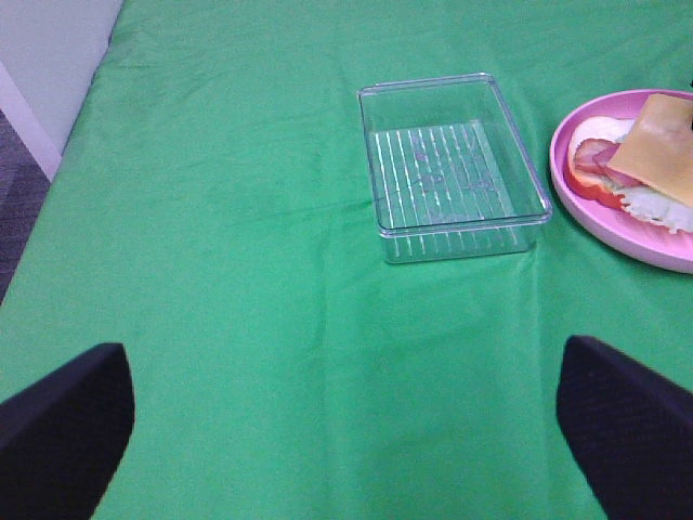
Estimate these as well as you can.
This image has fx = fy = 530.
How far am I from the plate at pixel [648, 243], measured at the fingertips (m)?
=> 0.392
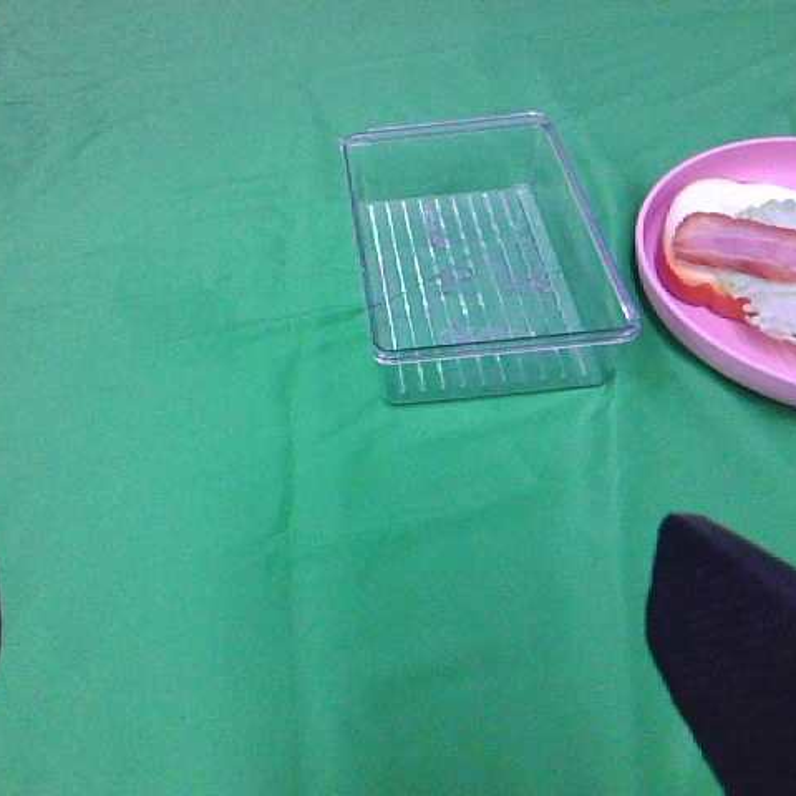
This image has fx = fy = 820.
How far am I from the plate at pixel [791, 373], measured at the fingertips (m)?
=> 0.393
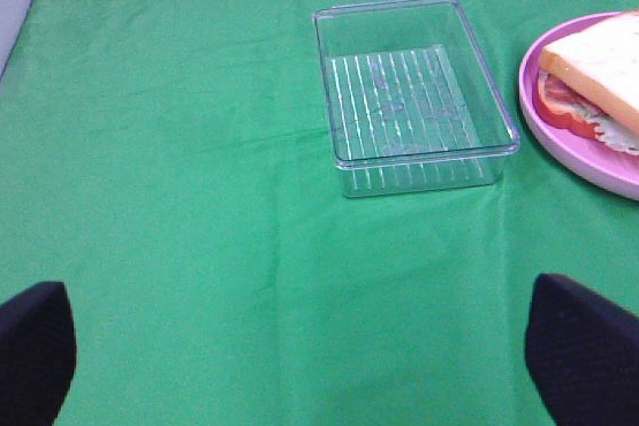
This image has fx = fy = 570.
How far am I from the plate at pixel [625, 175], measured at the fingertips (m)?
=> 0.393
